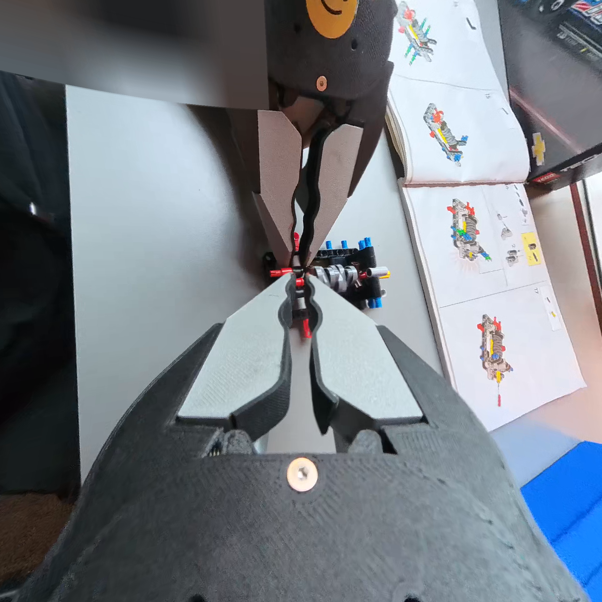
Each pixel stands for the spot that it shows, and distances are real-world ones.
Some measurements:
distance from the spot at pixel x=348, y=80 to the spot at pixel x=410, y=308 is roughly 7.5 inches
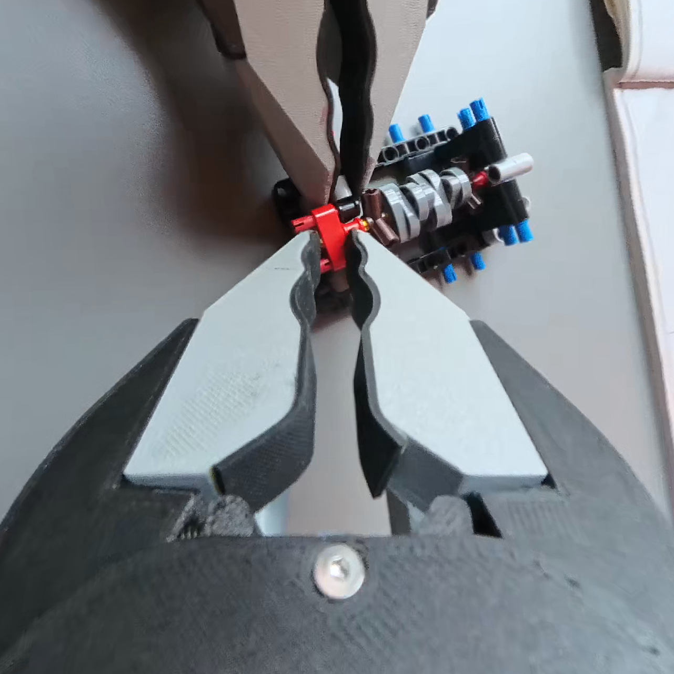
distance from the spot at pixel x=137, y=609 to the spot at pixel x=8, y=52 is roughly 7.0 inches
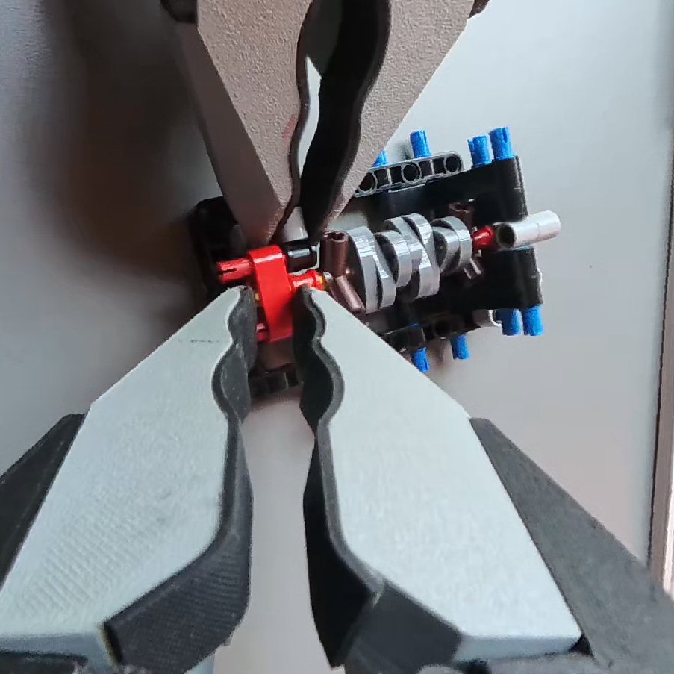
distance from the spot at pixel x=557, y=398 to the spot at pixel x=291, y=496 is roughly 4.3 inches
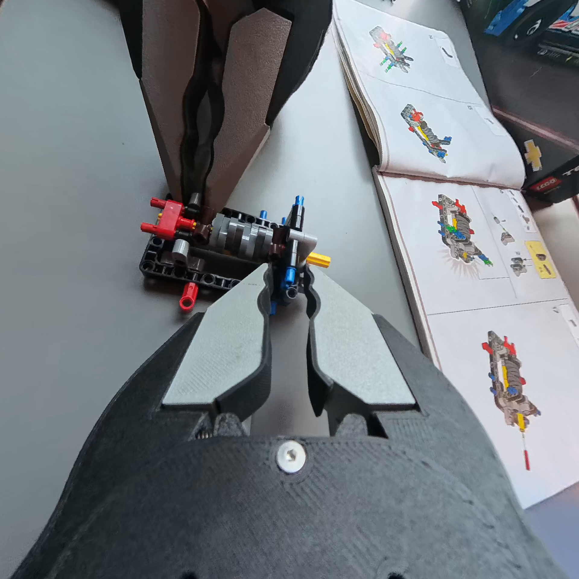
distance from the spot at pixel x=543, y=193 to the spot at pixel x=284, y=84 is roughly 13.3 inches
